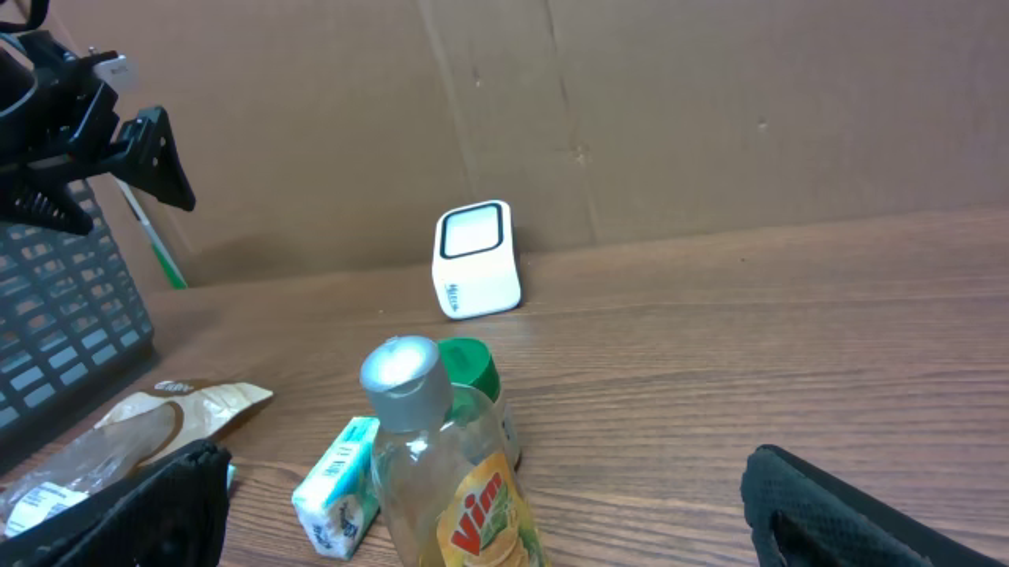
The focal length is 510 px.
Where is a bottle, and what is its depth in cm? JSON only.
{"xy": [457, 512], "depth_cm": 19.6}
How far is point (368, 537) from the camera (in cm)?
32.3
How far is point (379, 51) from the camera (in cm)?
61.7
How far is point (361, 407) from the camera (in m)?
0.46
